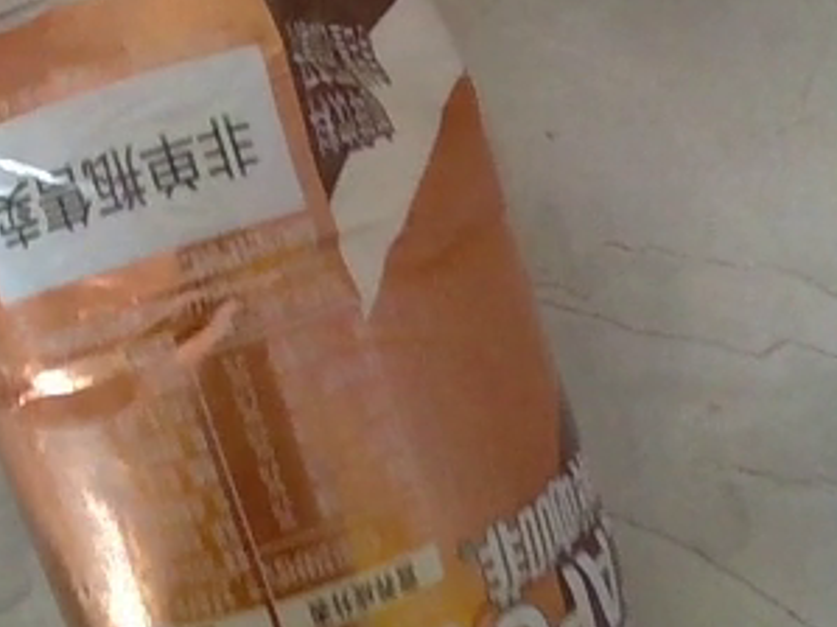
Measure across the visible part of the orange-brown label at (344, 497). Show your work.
Physical size ~ 5.1 cm
Opposite edges: (57, 586), (573, 427)
Apparent size = sqrt((573 - 57)**2 + (586 - 427)**2) = 540 px
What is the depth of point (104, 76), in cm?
8.7
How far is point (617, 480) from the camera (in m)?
0.144
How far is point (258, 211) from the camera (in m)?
0.088
